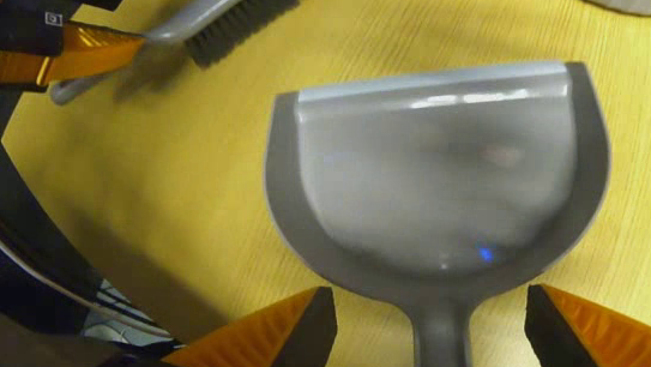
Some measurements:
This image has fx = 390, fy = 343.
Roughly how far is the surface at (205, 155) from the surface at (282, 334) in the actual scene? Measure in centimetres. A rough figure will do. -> about 19 centimetres
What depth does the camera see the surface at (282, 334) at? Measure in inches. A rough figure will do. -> about 5 inches
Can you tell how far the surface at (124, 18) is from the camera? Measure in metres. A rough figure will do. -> about 0.41 metres
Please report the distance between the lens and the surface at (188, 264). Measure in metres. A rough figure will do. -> about 0.26 metres
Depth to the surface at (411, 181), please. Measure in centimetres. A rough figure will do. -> about 22 centimetres
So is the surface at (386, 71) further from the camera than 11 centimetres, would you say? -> yes
